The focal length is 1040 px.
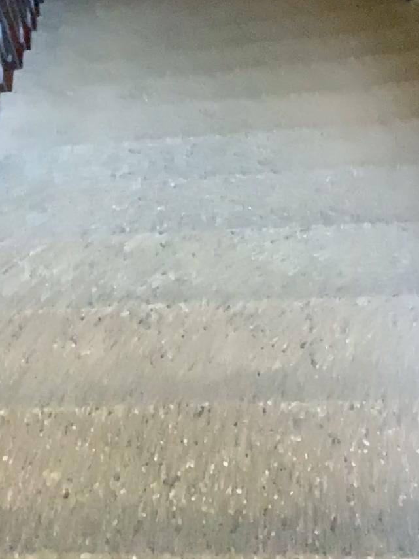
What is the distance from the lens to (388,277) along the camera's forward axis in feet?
7.12

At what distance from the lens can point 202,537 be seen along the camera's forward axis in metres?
1.56

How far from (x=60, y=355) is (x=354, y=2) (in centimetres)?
290

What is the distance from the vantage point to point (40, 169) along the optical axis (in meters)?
2.83

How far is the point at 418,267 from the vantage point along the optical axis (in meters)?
2.20

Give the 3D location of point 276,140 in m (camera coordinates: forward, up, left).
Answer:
(2.95, 0.40, -0.19)

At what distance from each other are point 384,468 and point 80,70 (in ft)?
8.04

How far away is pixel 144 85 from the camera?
3.52 m

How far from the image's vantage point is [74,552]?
153 cm

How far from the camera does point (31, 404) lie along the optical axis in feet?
6.09

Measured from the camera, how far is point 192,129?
10.1 feet

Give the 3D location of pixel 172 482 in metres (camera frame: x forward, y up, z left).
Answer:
(1.63, -0.31, 0.05)

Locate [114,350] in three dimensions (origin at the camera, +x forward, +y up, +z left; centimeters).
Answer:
(200, -13, 18)

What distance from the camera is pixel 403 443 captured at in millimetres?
1643
